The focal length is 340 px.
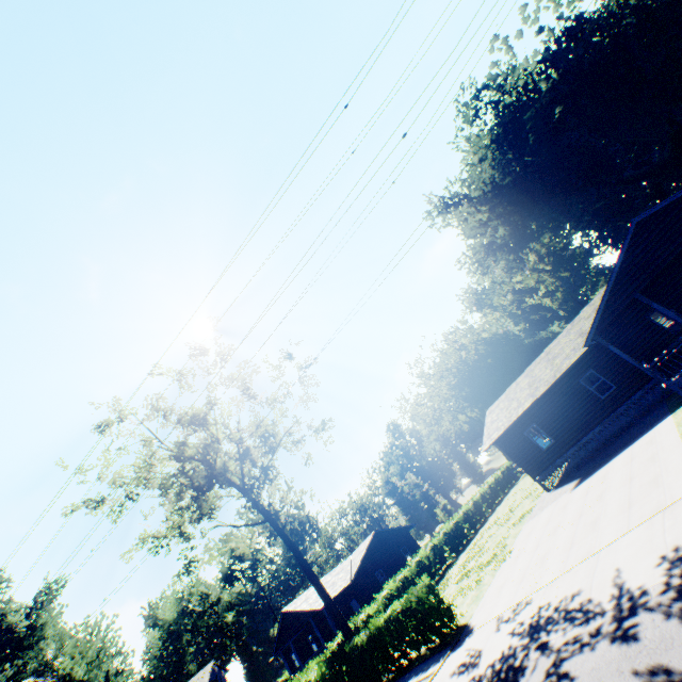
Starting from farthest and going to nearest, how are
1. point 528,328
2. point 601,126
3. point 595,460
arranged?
point 528,328
point 601,126
point 595,460

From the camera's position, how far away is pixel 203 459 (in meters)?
22.9

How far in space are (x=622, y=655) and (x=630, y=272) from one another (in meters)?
15.9

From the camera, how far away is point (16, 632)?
30078 mm

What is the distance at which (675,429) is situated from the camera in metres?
13.6

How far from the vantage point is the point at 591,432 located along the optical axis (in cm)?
2116

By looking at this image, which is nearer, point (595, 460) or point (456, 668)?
point (456, 668)

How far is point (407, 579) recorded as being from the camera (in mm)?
28094

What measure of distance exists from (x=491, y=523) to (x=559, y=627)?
2669cm

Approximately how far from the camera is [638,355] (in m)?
19.7

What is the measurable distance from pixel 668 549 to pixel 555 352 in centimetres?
1943

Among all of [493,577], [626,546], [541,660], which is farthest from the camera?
[493,577]

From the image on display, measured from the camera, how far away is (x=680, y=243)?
1490 centimetres

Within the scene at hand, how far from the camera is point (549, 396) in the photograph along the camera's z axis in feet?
74.4

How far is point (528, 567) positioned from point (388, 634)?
23.4 ft

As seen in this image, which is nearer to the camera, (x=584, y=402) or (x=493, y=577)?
(x=493, y=577)

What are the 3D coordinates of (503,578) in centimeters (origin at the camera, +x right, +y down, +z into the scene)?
(720, 1050, 1510)

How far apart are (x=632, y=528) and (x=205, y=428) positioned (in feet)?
70.9

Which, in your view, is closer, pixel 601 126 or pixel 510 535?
pixel 510 535

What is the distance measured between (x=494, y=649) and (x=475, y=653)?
1154 millimetres

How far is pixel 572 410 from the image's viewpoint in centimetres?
2186

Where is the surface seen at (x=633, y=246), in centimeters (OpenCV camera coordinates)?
(1364, -440, 1591)

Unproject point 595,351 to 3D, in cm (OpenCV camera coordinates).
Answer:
(1565, 62, 2100)
